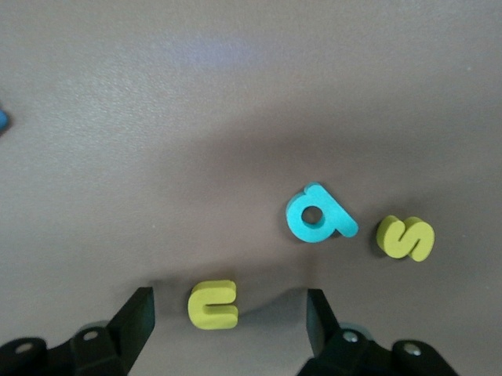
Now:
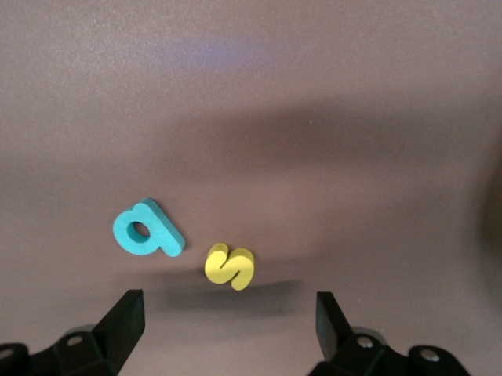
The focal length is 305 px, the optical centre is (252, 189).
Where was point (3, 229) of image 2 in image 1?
[171, 243]
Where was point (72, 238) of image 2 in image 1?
[240, 240]
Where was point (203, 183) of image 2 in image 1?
[368, 155]
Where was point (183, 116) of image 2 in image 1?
[343, 91]
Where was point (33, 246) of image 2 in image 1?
[201, 256]
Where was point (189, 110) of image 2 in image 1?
[348, 84]
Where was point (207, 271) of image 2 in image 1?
[386, 246]
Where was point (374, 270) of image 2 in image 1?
out of view
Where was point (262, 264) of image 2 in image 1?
[435, 230]
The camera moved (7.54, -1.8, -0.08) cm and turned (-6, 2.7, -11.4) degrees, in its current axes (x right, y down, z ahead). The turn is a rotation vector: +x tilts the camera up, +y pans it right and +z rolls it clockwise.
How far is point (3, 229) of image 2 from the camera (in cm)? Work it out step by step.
Match in image 1: (171, 243)
Lens distortion: small
Corrected for the turn = (171, 243) rotated by (6, -2.7, 11.4) degrees = (150, 193)
Shift in x = 150 − 3 = 147 px
Pixels from centre = 150 − 252 = -102 px
Depth = (focal length × move right − pixels from centre × move ahead) / shift = (305 × 7.54 − (-102) × (-0.08)) / 147 = (2299.7 − 8.16) / 147 = 2291.54 / 147 = 15.6 cm
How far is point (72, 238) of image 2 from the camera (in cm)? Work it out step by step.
Match in image 1: (240, 240)
Lens distortion: small
Corrected for the turn = (240, 240) rotated by (6, -2.7, 11.4) degrees = (219, 203)
Shift in x = 219 − 72 = 147 px
Pixels from centre = 219 − 252 = -33 px
Depth = (focal length × move right − pixels from centre × move ahead) / shift = (305 × 7.54 − (-33) × (-0.08)) / 147 = (2299.7 − 2.64) / 147 = 2297.06 / 147 = 15.6 cm
